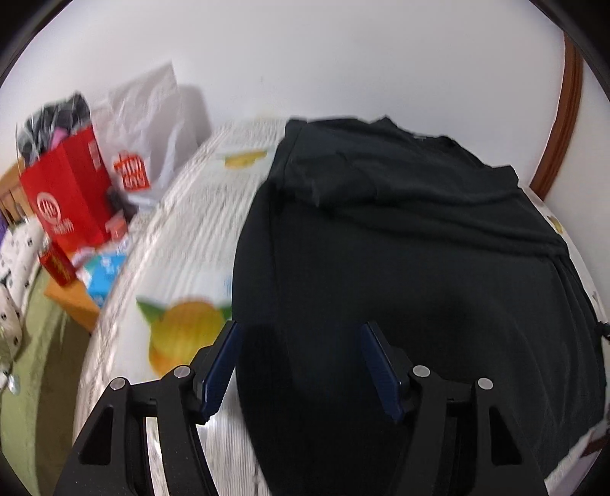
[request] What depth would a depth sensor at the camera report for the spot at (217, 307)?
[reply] About 16.0 cm
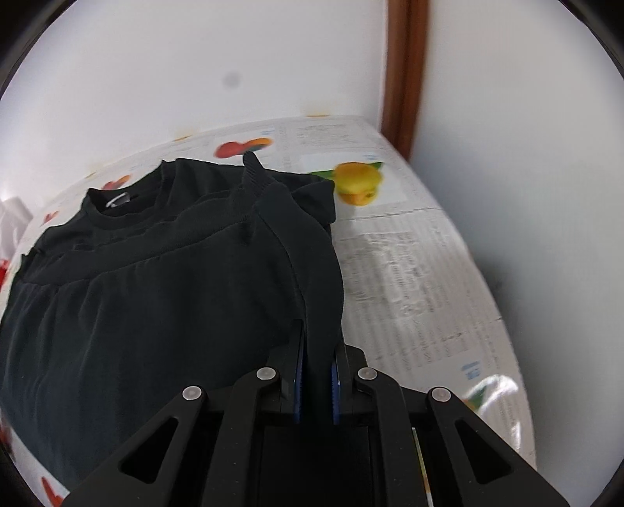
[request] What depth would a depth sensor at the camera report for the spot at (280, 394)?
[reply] About 7.2 cm
